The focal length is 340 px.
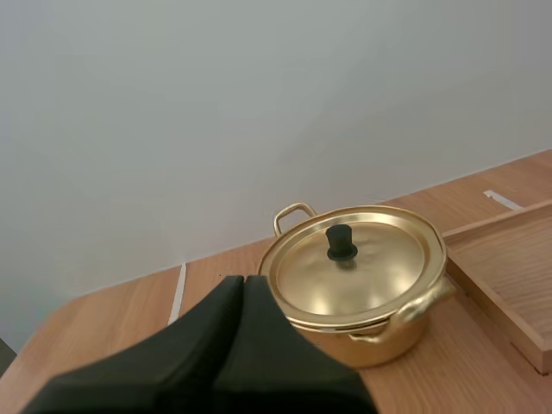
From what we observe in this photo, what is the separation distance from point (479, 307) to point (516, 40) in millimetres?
370

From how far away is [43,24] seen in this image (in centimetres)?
37.5

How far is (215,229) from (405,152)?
30.7 cm

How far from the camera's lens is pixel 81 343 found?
42.2cm

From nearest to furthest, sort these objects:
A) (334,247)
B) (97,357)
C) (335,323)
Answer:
1. (335,323)
2. (334,247)
3. (97,357)

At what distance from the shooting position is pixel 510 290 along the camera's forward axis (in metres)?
0.302

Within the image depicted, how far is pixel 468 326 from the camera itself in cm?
29.2

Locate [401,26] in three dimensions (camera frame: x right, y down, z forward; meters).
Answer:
(0.151, -0.228, 0.421)

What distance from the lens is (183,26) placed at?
39.2cm

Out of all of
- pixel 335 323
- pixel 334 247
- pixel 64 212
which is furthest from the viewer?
pixel 64 212

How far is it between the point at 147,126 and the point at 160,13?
0.442 feet

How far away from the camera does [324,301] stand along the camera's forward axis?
0.270m

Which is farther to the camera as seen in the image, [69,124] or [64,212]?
[64,212]

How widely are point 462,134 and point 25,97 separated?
0.587 metres

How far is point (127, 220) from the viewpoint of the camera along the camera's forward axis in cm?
48.8

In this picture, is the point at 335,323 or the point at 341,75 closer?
the point at 335,323

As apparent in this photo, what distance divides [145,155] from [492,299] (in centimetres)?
42.6

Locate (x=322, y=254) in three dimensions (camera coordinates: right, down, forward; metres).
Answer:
(0.038, 0.046, 0.316)

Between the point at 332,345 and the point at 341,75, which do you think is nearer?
the point at 332,345

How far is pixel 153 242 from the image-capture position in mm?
508

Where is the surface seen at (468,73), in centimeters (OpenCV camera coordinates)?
(25.6, -18.2, 45.6)

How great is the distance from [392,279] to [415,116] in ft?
0.966

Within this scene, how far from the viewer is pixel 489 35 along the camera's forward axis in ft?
1.438
